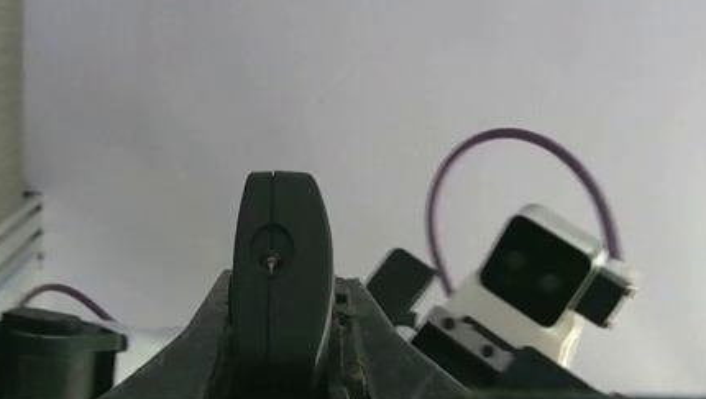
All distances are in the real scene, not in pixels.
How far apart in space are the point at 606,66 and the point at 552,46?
68 millimetres

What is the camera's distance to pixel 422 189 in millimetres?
826

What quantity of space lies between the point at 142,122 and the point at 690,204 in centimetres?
64.7

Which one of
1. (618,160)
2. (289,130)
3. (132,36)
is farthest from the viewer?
(618,160)

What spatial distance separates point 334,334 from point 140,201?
0.730 m

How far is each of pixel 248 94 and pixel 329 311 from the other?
2.298 feet

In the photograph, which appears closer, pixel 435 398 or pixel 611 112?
pixel 435 398

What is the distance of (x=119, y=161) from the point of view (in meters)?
0.776

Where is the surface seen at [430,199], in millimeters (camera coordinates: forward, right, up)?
(829, 88, 0)

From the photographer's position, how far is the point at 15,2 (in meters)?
0.667

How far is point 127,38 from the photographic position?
2.430 ft

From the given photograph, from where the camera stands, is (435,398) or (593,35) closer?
(435,398)

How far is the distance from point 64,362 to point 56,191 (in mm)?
354

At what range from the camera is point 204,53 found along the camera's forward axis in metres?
0.755

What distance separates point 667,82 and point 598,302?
592 millimetres

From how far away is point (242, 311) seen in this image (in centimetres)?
9.2

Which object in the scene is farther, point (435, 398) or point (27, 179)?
point (27, 179)

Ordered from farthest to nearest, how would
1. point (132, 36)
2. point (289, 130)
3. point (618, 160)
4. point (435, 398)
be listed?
point (618, 160), point (289, 130), point (132, 36), point (435, 398)

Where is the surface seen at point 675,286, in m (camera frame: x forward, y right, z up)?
(0.896, 0.395, -0.107)

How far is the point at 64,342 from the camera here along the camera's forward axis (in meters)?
0.474

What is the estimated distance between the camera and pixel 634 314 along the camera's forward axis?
35.47 inches

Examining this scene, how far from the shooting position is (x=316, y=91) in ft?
2.561

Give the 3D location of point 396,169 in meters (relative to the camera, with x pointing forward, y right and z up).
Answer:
(0.817, 0.048, 0.034)
